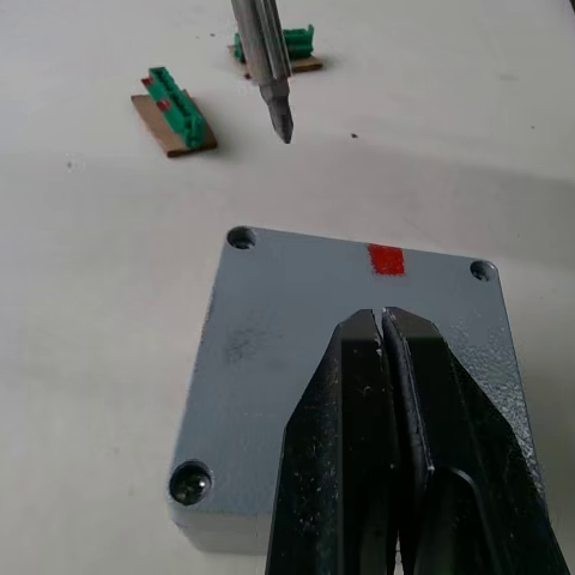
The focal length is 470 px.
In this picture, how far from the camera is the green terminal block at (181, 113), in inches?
8.4
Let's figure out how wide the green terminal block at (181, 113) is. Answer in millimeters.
14
